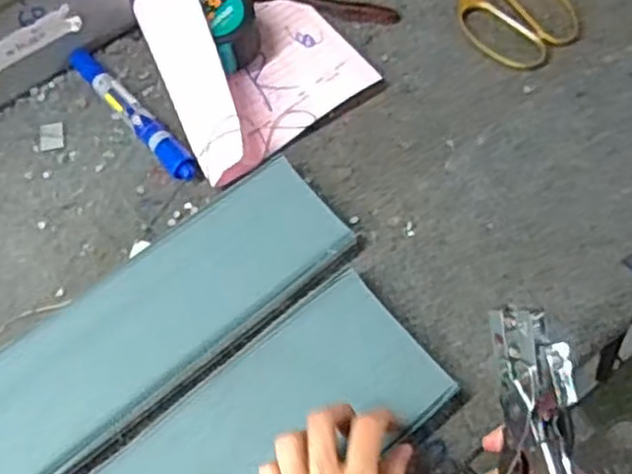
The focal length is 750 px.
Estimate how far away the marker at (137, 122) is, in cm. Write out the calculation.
Edges: (76, 50), (194, 180)
True size across the view ≈ 12.9 cm
Size in pixels = √((194 − 76)² + (180 − 50)²) = 176 px
Distance from the camera = focal length × true size / size in pixels = 750 × 12.9 / 176 = 55.0 cm
